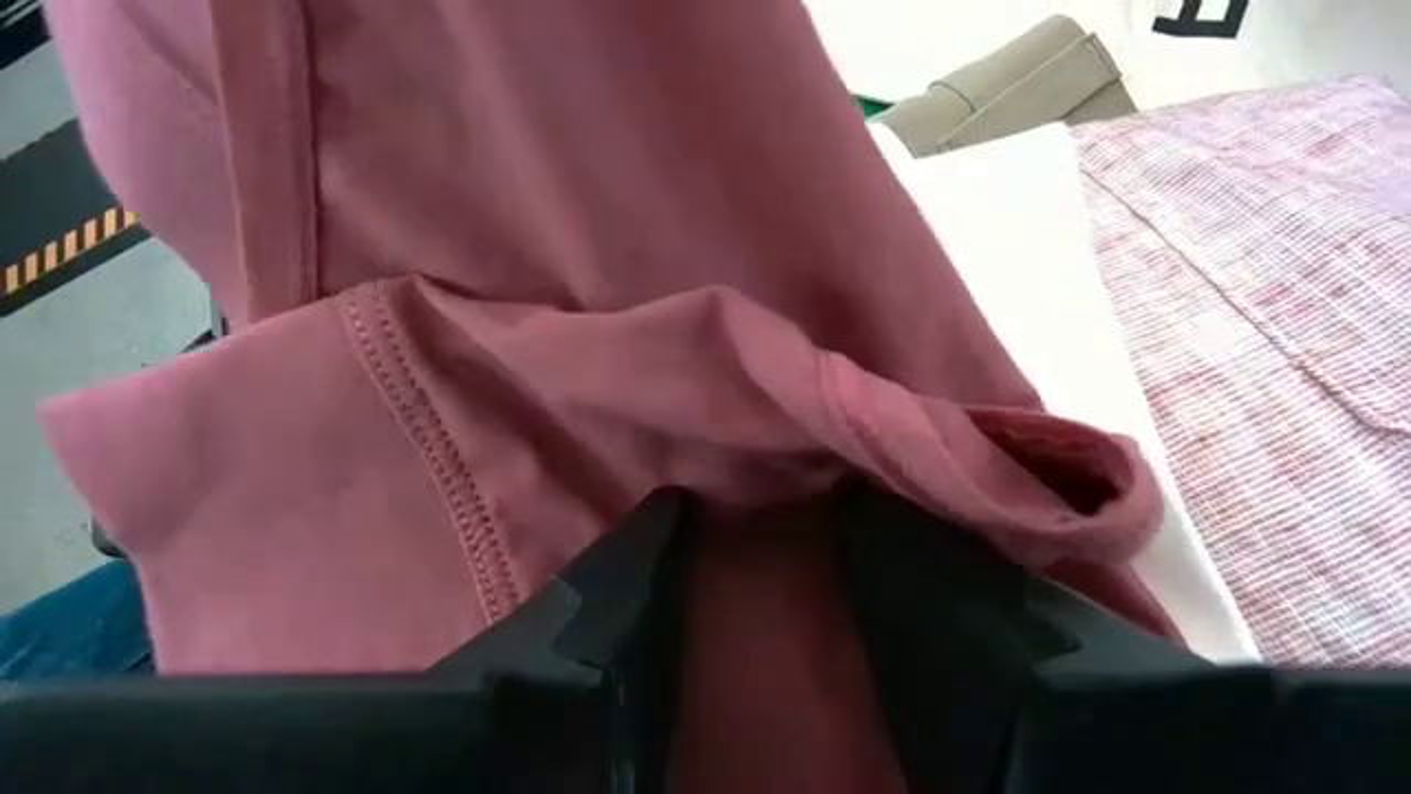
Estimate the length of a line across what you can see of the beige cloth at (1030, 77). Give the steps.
Actual size ~ 6.3 cm
Opposite edges: (893, 106), (1111, 61)
Size in pixels = sqrt((1111 - 893)**2 + (106 - 61)**2) = 223 px
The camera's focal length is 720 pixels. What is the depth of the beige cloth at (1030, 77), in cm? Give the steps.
Depth = focal length * actual size / size in pixels = 720 * 6.3 / 223 = 20.3 cm
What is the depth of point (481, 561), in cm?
10.5
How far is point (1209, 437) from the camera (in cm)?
10.7
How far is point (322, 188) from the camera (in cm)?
10.8
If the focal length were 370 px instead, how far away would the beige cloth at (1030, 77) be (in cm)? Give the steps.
Depth = focal length * actual size / size in pixels = 370 * 6.3 / 223 = 10.5 cm
